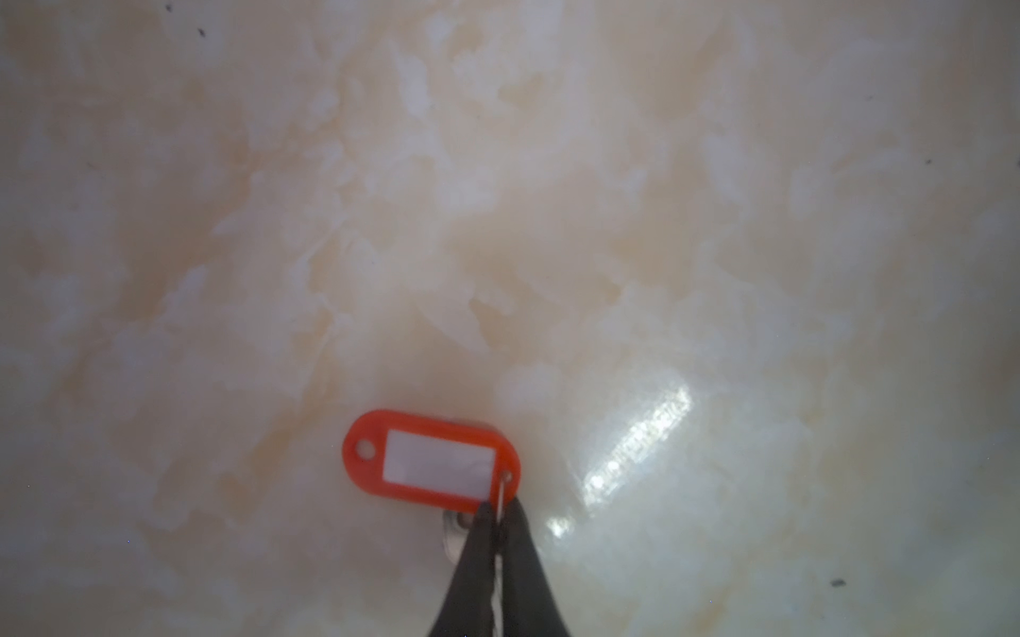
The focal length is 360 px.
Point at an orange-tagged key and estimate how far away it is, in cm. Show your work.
Position in the image: (416, 458)
Endpoints: (342, 445), (519, 478)
Apparent size = sqrt((519 - 342)^2 + (478 - 445)^2) = 180 px
Physical size ≈ 5.0 cm
Depth = focal length * physical size / apparent size = 360 * 5.0 / 180 = 10.0 cm
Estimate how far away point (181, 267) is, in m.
0.094
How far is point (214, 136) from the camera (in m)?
0.091
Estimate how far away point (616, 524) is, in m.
0.103
